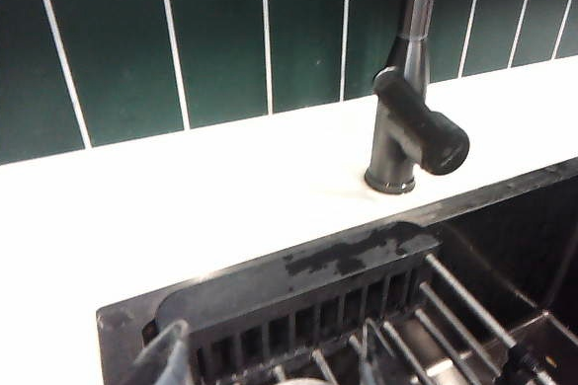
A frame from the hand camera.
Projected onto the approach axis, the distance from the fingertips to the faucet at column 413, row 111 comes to 10.1 inches.
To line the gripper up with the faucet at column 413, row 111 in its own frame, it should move 3.2 inches to the right and 2.2 inches down.
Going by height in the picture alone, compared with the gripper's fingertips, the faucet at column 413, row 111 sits higher.
